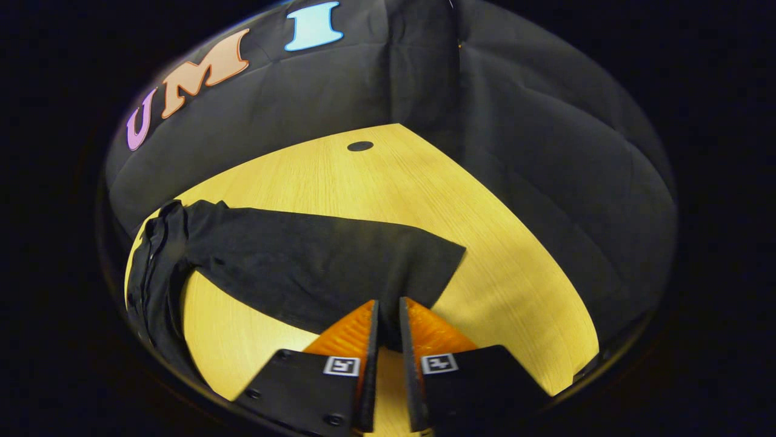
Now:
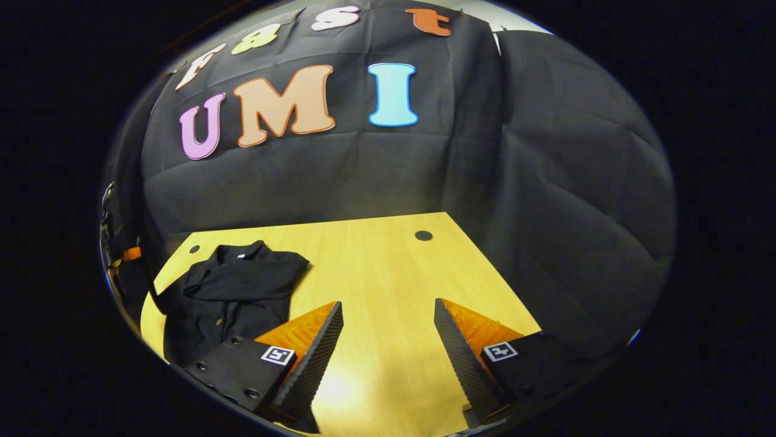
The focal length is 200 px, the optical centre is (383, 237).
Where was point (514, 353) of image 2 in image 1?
on the gripper
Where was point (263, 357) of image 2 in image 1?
on the gripper
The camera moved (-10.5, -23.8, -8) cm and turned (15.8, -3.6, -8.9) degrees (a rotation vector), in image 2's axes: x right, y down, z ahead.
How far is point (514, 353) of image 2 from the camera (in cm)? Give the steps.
In image 1: it moves with the camera, so can't triangulate
Depth ≈ 5.6 cm
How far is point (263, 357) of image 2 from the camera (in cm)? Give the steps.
In image 1: it moves with the camera, so can't triangulate
Depth ≈ 5.6 cm
